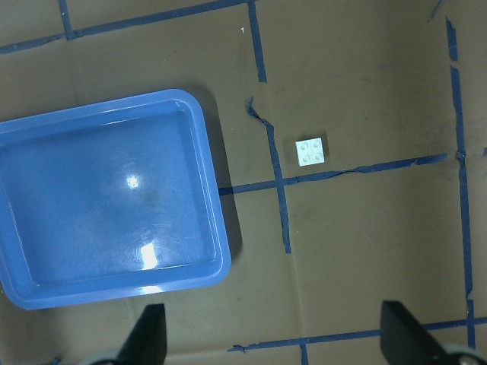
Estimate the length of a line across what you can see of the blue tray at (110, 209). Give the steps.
True size ≈ 26.5 cm
Edges: (85, 107), (120, 297)
Apparent size = sqrt((120 - 85)^2 + (297 - 107)^2) = 193 px
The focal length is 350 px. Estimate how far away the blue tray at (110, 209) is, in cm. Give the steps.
Distance = focal length * true size / apparent size = 350 * 26.5 / 193 = 48.1 cm
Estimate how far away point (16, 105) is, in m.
0.488
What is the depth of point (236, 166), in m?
0.482
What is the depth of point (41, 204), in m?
0.509
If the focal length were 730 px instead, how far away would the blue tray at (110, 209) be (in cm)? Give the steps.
Distance = focal length * true size / apparent size = 730 * 26.5 / 193 = 100.2 cm
